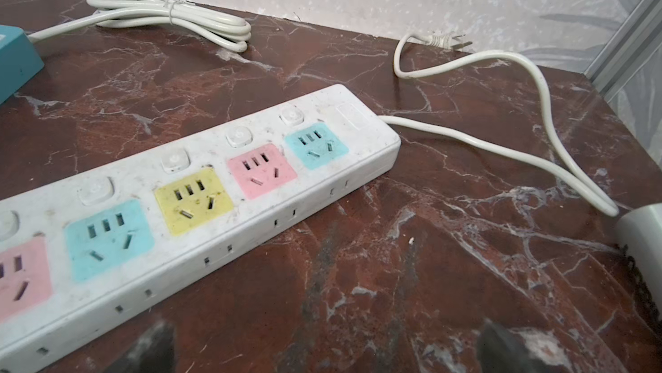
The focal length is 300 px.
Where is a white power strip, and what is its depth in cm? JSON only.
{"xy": [33, 272], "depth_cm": 13.8}
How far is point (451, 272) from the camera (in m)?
0.193
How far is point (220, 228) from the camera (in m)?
0.159
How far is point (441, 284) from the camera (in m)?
0.187
